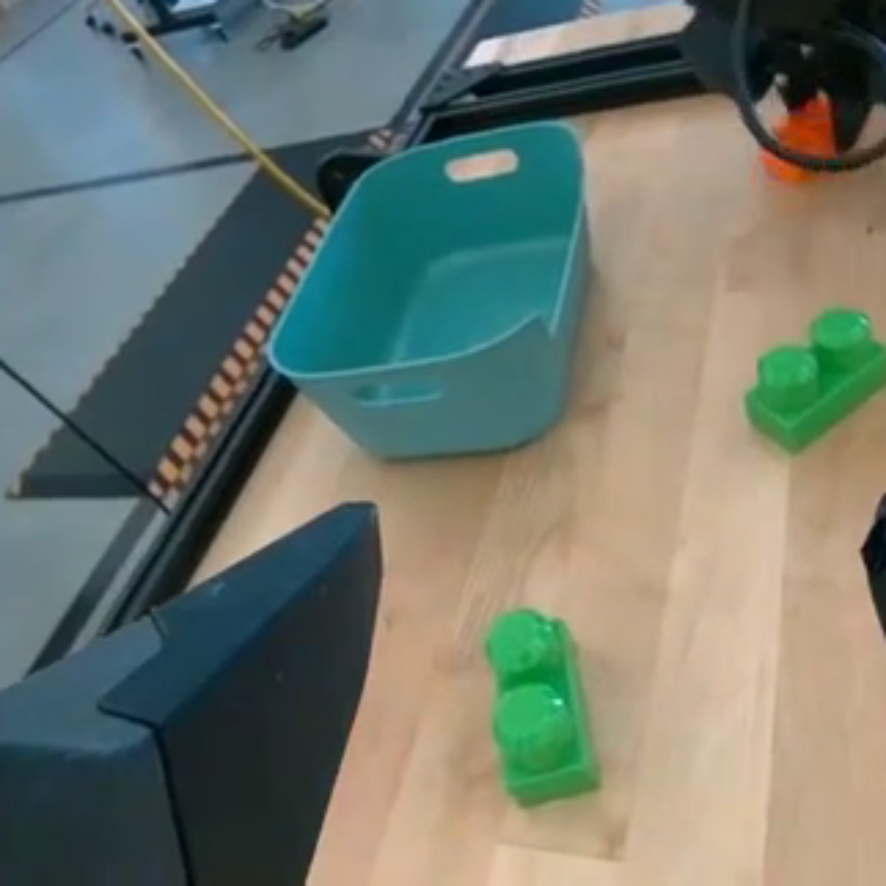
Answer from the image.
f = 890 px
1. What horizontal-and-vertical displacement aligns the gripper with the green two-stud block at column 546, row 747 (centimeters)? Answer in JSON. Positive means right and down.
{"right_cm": -1.0, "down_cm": 16.4}
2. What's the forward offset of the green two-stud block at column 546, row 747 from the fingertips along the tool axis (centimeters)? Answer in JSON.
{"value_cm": 15.3}
